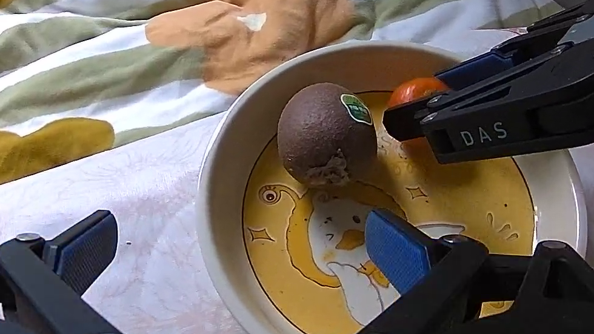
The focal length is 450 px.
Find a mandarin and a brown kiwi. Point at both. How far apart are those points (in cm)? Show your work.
Mandarin: at (415, 90), depth ≈ 22.3 cm
Brown kiwi: at (323, 134), depth ≈ 21.0 cm
Gap across the image ≈ 5.7 cm
Depth gap = 22.3 - 21.0 = 1.3 cm
Distance = sqrt(gap across the image^2 + depth gap^2) = sqrt(5.7^2 + 1.3^2) = 5.8 cm
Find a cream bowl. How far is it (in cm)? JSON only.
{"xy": [223, 153], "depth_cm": 22.5}
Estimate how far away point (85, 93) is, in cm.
54.7
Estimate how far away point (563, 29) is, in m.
0.179
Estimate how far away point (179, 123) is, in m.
0.500
